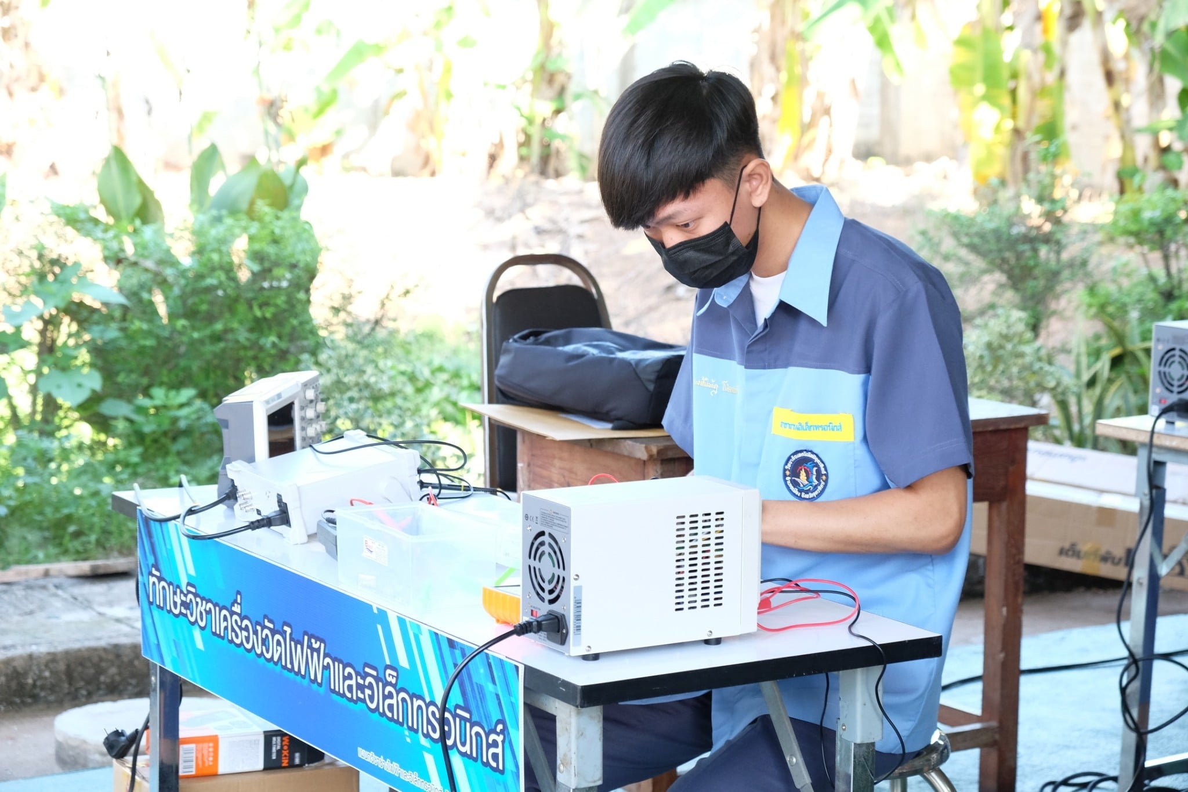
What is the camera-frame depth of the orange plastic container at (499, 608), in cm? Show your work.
Edges: (512, 585), (512, 625)
True size parallel to the image plane ≈ 5.0 cm
Size in the image = 625 - 585 = 40 px
Focal length ≈ 2720 px
Depth = focal length × true size / size in the image = 2720 × 5.0 / 40 = 340.0 cm
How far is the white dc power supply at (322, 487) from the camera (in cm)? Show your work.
Edges: (233, 511), (420, 462)
True size parallel to the image plane ≈ 30.7 cm
Size in the image = √((420 - 233)² + (511 - 462)²) = 193 px
Depth = focal length × true size / size in the image = 2720 × 30.7 / 193 = 432.7 cm
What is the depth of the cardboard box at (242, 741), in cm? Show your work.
Edges: (179, 754), (324, 754)
True size parallel to the image plane ≈ 25.4 cm
Size in the image = 324 - 179 = 145 px
Depth = focal length × true size / size in the image = 2720 × 25.4 / 145 = 476.5 cm
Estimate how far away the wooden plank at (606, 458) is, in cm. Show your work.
Edges: (517, 461), (692, 461)
True size parallel to the image plane ≈ 36.4 cm
Size in the image = 692 - 517 = 175 px
Depth = focal length × true size / size in the image = 2720 × 36.4 / 175 = 565.8 cm
